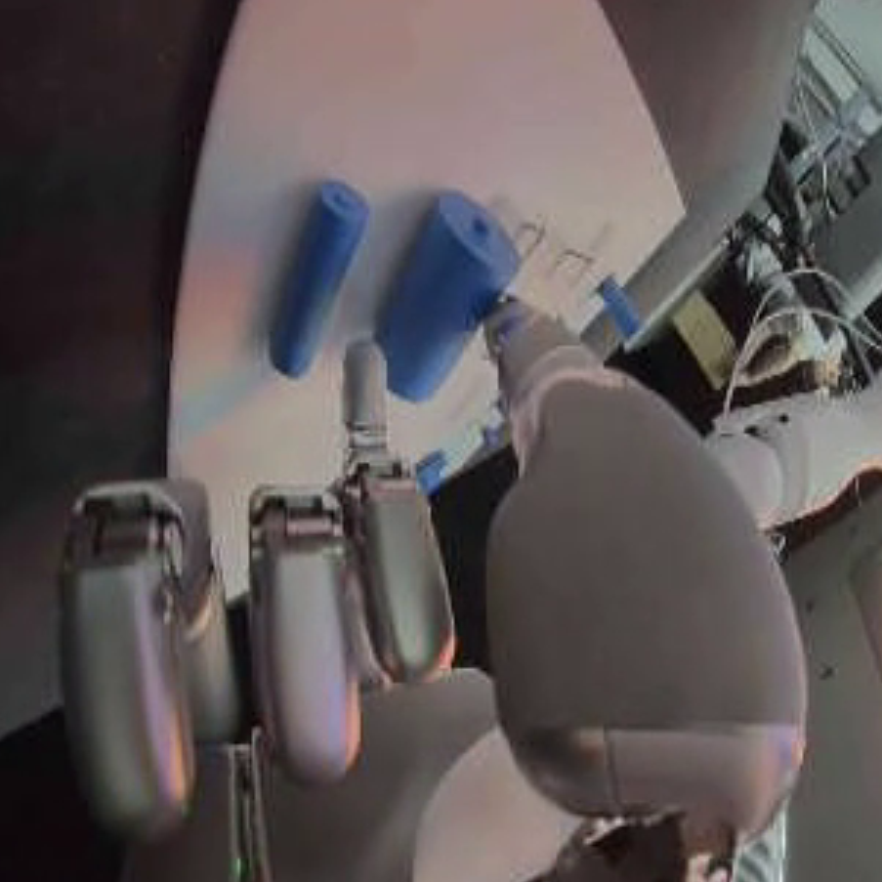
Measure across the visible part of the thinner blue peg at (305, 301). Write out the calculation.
True size: about 5.0 cm
Opposite edges: (279, 374), (347, 190)
Apparent size = sqrt((347 - 279)^2 + (374 - 190)^2) = 196 px
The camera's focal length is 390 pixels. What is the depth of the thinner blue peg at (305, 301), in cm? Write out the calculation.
Depth = focal length * true size / apparent size = 390 * 5.0 / 196 = 9.9 cm
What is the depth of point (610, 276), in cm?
28.2
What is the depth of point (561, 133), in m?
0.132
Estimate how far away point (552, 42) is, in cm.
9.6
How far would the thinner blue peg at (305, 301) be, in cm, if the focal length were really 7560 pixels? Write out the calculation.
Depth = focal length * true size / apparent size = 7560 * 5.0 / 196 = 192.9 cm
